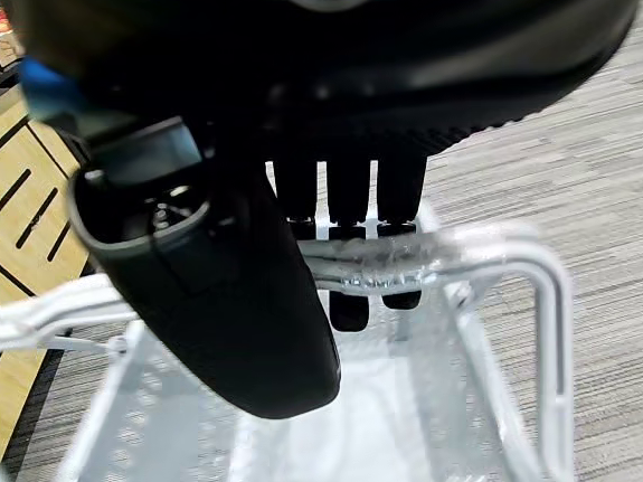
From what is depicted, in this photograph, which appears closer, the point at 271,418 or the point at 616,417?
the point at 271,418

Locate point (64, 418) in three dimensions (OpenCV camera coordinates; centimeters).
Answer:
(-62.7, 43.4, 79.7)

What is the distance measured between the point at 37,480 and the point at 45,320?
36.10 inches

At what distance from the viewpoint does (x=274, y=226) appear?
0.218ft

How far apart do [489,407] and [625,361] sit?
25.27 inches

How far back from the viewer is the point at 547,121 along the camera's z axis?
1.277 m

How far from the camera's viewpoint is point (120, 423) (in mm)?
216

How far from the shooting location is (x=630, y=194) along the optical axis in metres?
0.915

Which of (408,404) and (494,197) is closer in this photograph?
(408,404)

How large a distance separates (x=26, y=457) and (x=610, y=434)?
117.9 cm

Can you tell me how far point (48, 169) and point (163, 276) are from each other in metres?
1.299

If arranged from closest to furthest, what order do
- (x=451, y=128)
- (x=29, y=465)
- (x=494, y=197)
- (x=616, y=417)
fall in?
(x=451, y=128), (x=616, y=417), (x=29, y=465), (x=494, y=197)

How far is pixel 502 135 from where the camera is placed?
1.280 m

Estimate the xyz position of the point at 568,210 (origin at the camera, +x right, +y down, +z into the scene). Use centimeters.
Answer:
(67.2, -8.1, 92.4)

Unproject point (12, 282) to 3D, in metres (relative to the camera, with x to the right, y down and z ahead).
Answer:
(-0.742, 0.100, 0.808)

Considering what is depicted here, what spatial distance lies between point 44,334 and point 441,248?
0.146m

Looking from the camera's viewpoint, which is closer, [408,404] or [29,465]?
[408,404]

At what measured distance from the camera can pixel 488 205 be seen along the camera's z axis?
1021 millimetres

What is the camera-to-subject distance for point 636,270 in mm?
742

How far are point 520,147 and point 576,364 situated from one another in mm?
824

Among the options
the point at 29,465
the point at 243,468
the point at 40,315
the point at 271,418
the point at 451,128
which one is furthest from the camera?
the point at 29,465

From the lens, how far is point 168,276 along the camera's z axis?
6.0 cm

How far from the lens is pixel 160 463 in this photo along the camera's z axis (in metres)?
0.233
